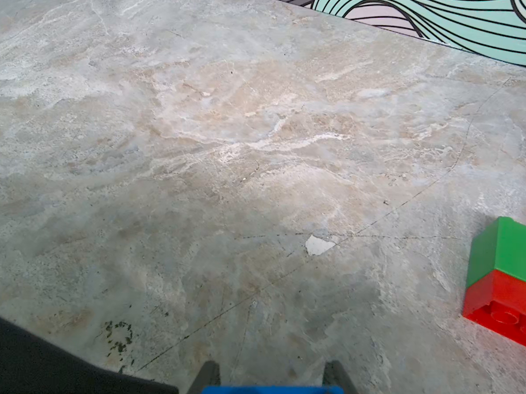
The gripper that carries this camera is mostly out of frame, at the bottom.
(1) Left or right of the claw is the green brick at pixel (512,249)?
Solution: The green brick at pixel (512,249)? right.
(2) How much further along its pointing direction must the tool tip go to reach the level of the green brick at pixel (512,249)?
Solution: It's 8.9cm.
